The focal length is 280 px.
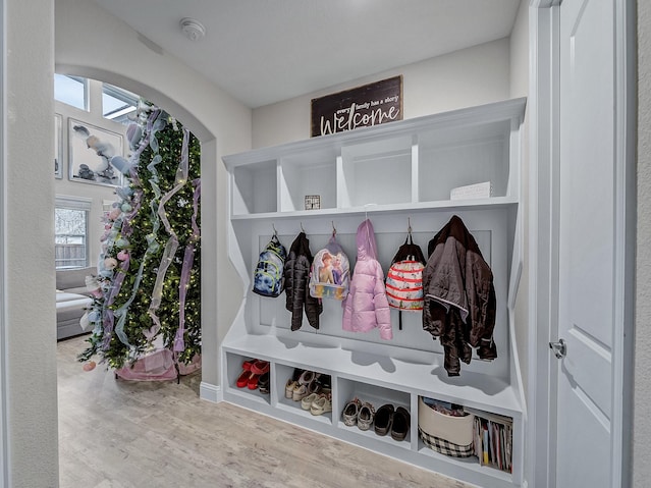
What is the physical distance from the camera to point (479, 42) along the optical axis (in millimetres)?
1703

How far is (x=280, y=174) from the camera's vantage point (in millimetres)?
2086

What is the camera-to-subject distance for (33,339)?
0.73m

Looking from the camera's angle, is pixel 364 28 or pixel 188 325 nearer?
pixel 364 28

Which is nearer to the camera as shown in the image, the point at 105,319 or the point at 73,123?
the point at 105,319

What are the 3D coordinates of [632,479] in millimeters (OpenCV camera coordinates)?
(547, 420, 498)

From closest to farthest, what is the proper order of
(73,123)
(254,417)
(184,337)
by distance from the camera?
(254,417)
(184,337)
(73,123)

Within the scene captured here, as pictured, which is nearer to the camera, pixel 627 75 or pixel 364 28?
pixel 627 75

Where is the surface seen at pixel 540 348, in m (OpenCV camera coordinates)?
(0.92, 0.45, 1.19)

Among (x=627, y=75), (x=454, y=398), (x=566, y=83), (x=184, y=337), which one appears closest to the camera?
(x=627, y=75)

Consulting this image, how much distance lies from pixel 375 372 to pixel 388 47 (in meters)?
2.06

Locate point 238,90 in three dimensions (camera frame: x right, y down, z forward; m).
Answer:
(-0.70, -1.25, 2.26)

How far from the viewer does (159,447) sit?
5.57 ft

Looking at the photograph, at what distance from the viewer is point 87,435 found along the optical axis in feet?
5.88

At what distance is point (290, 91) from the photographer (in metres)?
2.25

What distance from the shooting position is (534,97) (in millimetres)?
1207

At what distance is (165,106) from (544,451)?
2.87m

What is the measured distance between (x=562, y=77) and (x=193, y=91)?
2.16 m

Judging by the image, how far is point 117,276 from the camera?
215 cm

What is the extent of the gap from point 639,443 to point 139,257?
270cm

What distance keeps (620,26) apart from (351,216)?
62.3 inches

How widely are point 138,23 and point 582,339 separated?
103 inches

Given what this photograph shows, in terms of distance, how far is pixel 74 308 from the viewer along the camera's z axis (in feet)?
12.2
